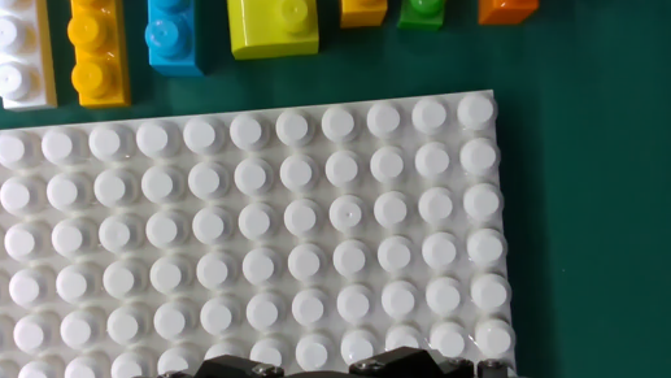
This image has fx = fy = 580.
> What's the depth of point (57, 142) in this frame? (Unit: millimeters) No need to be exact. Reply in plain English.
Estimated at 394 mm.
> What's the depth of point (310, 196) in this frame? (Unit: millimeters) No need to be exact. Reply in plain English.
Estimated at 408 mm.
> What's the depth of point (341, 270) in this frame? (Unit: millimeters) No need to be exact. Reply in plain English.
Estimated at 407 mm.
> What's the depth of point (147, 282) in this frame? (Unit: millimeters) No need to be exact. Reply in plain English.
Estimated at 401 mm.
